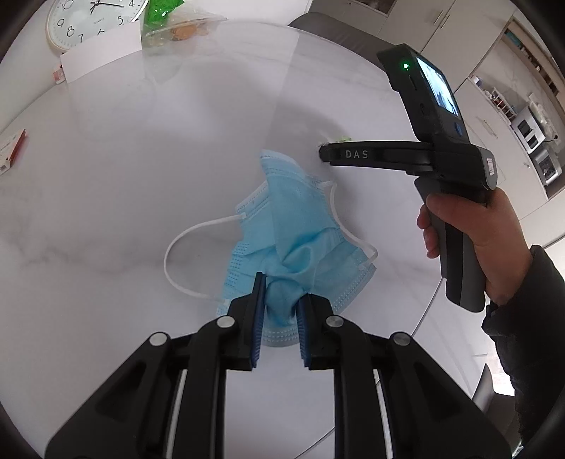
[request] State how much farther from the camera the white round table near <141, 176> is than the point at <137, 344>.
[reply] about 5.3 centimeters
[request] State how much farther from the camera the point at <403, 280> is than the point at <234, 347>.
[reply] about 13.1 centimeters
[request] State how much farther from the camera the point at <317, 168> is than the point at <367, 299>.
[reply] about 4.6 centimeters
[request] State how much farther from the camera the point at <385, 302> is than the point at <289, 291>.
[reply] about 8.1 centimeters
